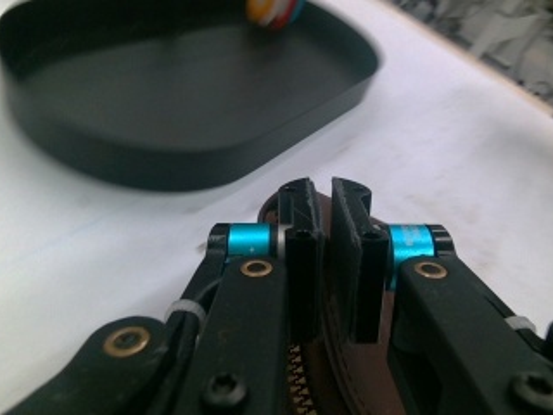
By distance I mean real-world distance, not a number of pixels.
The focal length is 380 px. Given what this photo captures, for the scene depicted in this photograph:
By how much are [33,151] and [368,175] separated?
0.193m

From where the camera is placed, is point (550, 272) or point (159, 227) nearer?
point (159, 227)

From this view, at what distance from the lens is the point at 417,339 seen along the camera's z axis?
0.065 meters

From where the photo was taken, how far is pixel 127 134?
8.13 inches

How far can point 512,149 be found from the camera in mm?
359

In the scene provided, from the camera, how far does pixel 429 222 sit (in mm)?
241

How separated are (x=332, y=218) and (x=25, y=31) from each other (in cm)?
21.1

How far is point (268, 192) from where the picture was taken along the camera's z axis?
0.213 meters

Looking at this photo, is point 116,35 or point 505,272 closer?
point 505,272

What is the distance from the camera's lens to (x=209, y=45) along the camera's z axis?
0.978 ft

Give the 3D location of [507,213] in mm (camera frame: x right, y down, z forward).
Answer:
(177, 5, 280)

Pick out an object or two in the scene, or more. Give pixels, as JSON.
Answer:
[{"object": "brown leather", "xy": [329, 260]}]

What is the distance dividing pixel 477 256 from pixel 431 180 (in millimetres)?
67

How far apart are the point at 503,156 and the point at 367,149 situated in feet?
0.531

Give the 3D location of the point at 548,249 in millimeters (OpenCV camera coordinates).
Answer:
(199, 31, 266)

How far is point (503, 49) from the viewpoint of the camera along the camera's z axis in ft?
8.860

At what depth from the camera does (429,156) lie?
297 mm

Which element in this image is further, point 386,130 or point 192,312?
point 386,130
